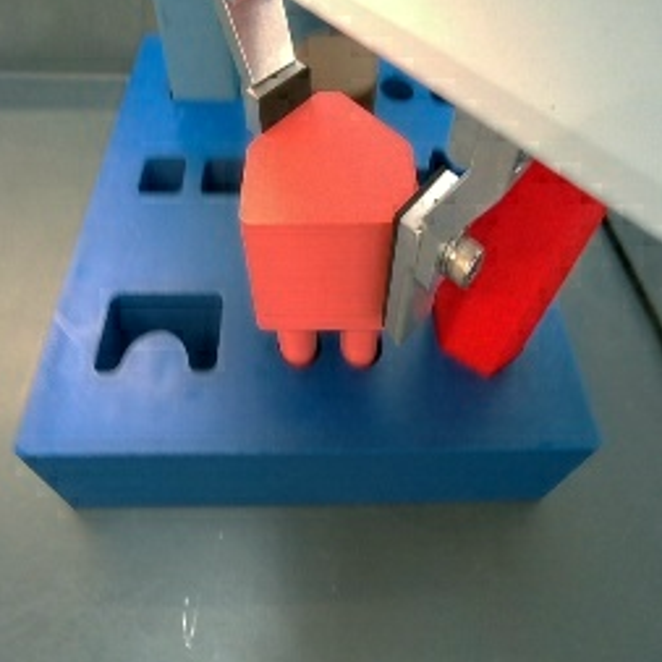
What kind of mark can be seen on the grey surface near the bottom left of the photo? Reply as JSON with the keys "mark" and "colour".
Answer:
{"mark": "small scratch-like streak", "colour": "white"}
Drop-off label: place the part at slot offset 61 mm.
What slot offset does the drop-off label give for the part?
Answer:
The label gives a slot offset of 61 mm.
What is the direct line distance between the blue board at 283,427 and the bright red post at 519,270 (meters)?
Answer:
0.095 m
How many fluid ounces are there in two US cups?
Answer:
16 fluid ounces
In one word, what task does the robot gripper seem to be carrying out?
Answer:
Insertion
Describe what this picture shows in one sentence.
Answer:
A metal gripper holds a light red, five-sided block with two rounded pegs over holes in a blue board, with a brighter red piece standing to the right.
